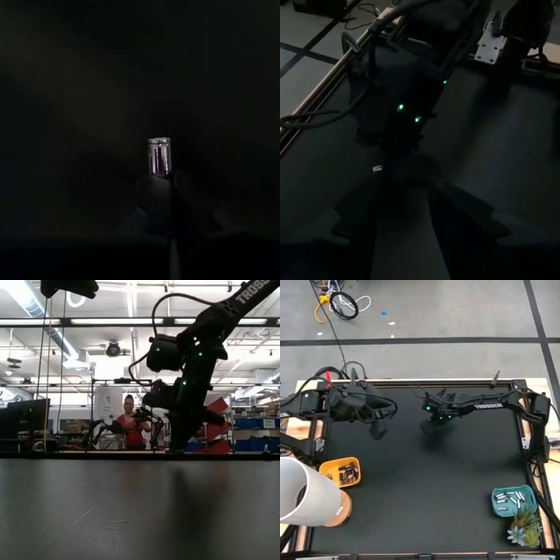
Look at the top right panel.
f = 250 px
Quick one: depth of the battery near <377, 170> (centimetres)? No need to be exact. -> 47cm
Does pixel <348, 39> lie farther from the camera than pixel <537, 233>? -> yes
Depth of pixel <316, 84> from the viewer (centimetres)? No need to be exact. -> 174cm
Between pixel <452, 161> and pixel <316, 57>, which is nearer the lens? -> pixel <452, 161>
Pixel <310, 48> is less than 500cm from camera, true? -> yes
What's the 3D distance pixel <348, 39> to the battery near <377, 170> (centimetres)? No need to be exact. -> 38cm
